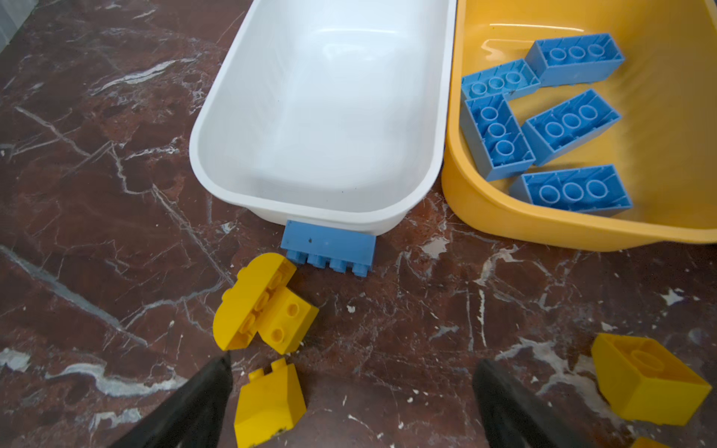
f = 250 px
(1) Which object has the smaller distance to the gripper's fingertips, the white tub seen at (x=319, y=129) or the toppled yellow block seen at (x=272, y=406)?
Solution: The toppled yellow block
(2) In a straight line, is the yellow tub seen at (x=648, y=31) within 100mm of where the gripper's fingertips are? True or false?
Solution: False
